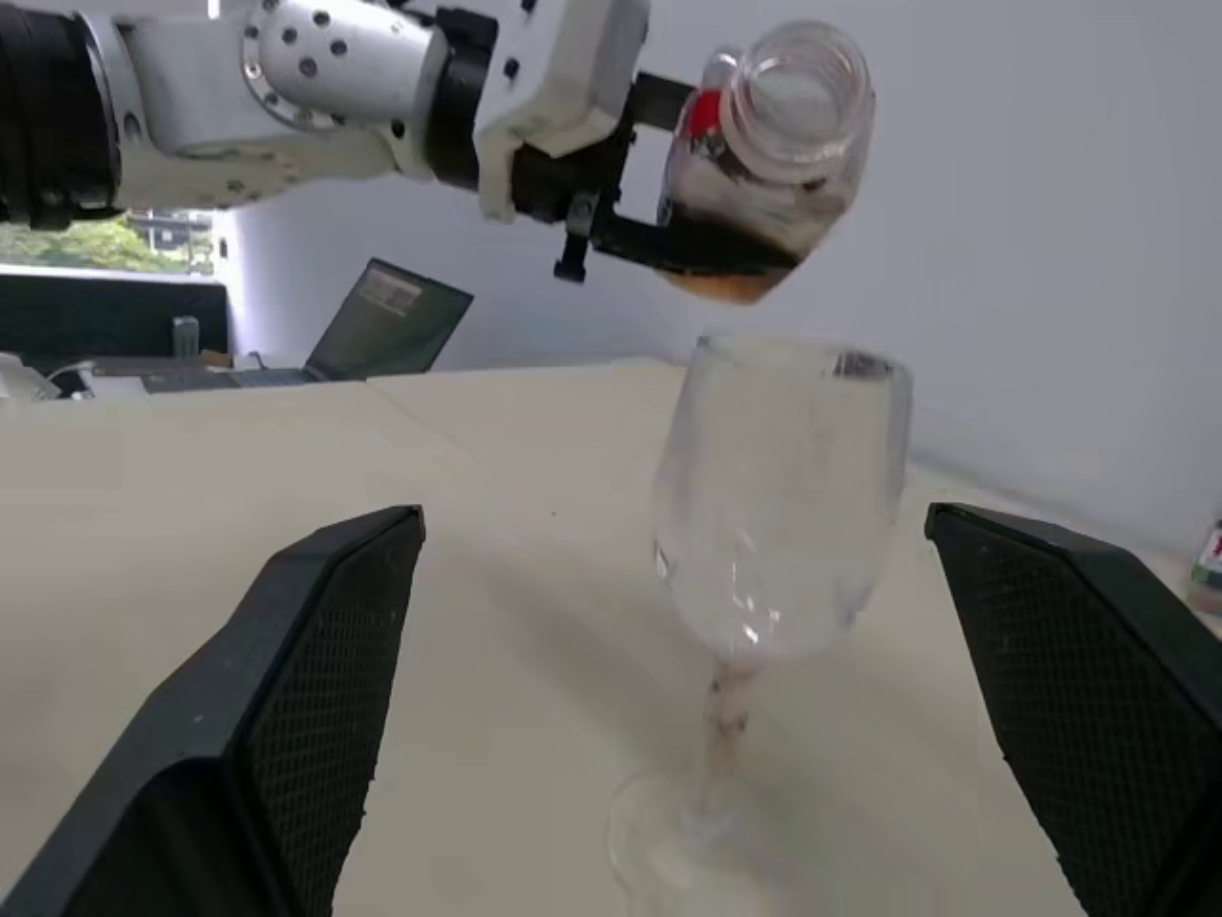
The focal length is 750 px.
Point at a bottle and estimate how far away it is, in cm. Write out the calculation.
Location: (770, 144)
Edges: (685, 109), (866, 154)
Size in pixels = √((866 − 685)² + (154 − 109)²) = 187 px
Physical size ≈ 5.3 cm
Distance from the camera = focal length × physical size ÷ size in pixels = 750 × 5.3 ÷ 187 = 21.3 cm
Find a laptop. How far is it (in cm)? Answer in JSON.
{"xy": [396, 319], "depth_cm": 93.2}
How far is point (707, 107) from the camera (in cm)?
21.1
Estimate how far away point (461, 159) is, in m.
0.255
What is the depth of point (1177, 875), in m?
0.062
